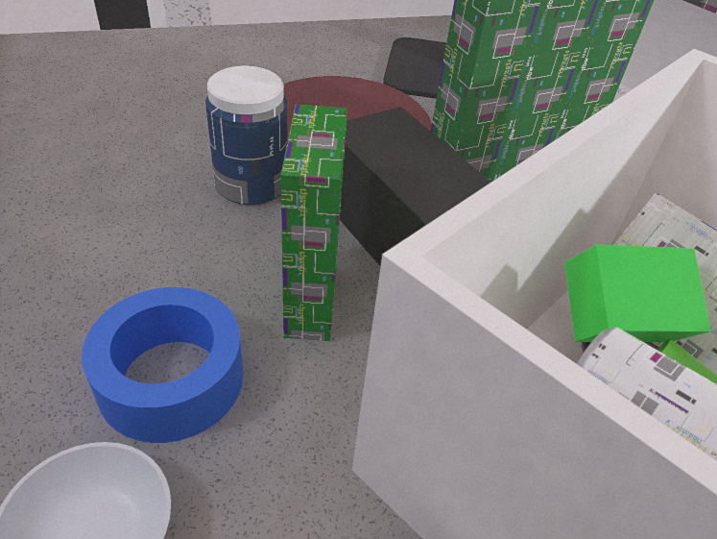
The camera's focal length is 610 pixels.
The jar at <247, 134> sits fifty-nine centimetres from the camera.
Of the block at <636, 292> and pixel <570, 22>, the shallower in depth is the block at <636, 292>.
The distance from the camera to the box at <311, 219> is forty-four centimetres.
